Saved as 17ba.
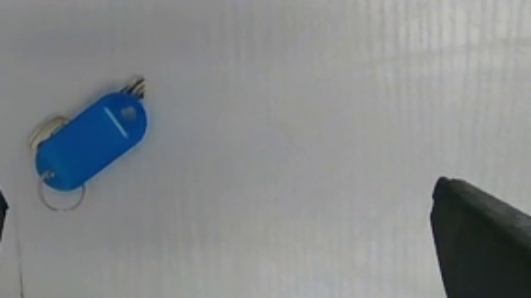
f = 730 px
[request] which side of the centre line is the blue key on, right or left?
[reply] left
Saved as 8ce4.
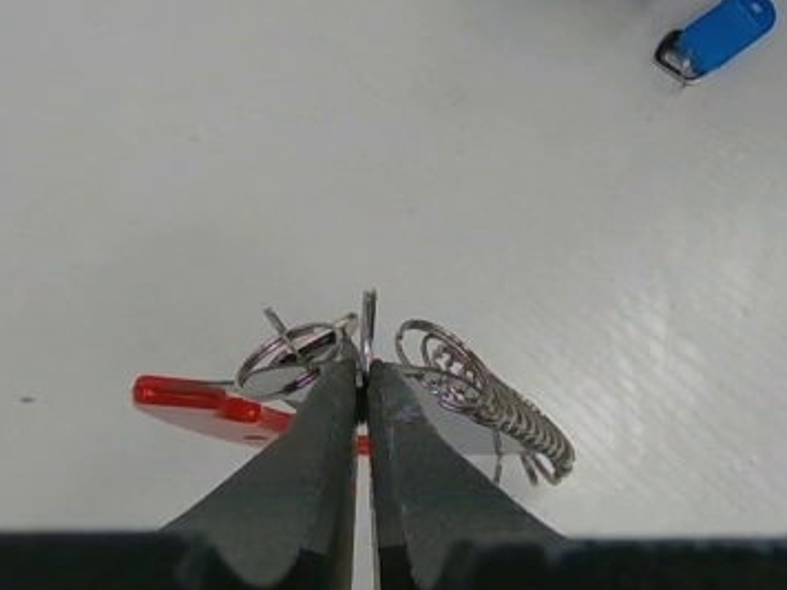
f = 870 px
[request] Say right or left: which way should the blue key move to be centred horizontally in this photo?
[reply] left
